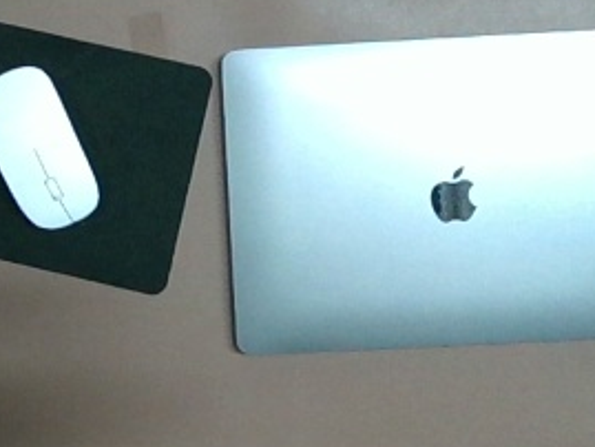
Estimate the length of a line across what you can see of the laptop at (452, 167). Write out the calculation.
Actual size ~ 20.9 cm
Edges: (446, 39), (461, 344)
Apparent size = sqrt((461 - 446)**2 + (344 - 39)**2) = 305 px
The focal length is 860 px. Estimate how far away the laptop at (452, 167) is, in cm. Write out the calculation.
Depth = focal length * actual size / apparent size = 860 * 20.9 / 305 = 58.9 cm
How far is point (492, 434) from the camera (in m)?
0.608
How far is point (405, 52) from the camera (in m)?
0.576
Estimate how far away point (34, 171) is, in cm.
58.1
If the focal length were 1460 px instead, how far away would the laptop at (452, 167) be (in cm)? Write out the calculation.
Depth = focal length * actual size / apparent size = 1460 * 20.9 / 305 = 100.0 cm
